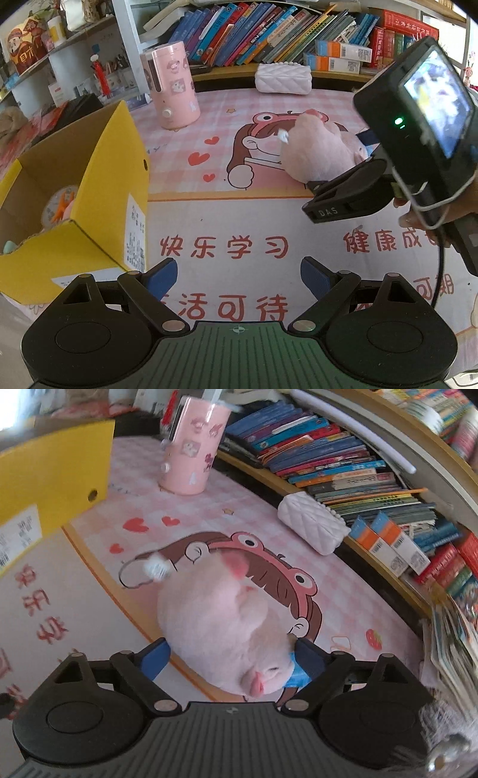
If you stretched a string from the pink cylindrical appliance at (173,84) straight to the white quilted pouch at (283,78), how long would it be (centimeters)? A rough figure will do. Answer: Close to 23 cm.
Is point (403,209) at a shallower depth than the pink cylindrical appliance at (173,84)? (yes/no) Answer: yes
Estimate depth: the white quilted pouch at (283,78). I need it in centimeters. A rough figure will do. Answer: I'd say 41 cm.
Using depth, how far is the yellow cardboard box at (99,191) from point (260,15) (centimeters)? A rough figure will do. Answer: Just about 56 cm.
